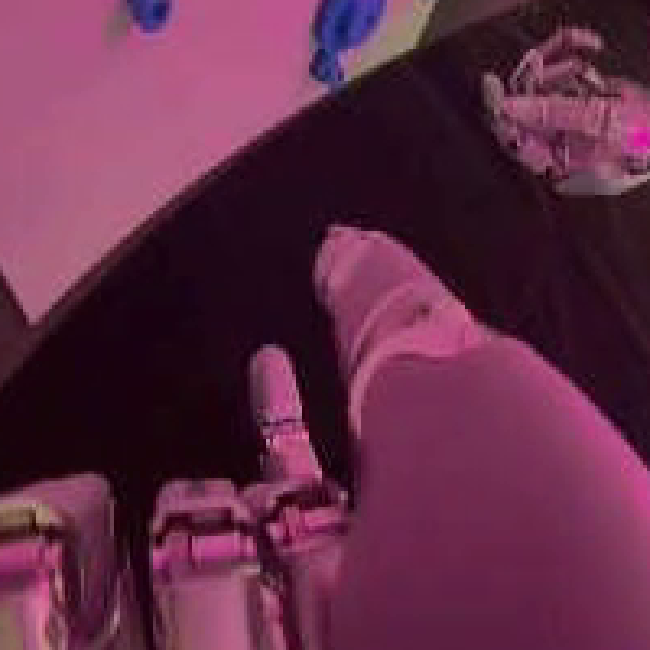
Operator: Which one's further back, the spot at <82, 212> or the spot at <203, 177>?
Robot: the spot at <203, 177>
Operator: Which one's further back, the spot at <134, 105> or the spot at <76, 34>?
Robot: the spot at <134, 105>
Operator: Which one's further back, the spot at <115, 268> or the spot at <177, 108>?
Robot: the spot at <115, 268>
Operator: How far is the spot at <50, 300> from me, looking through this camera?
Robot: 233 millimeters
Operator: Checking: how far is the spot at <134, 105> from the spot at <203, 177>?
Robot: 103 millimeters
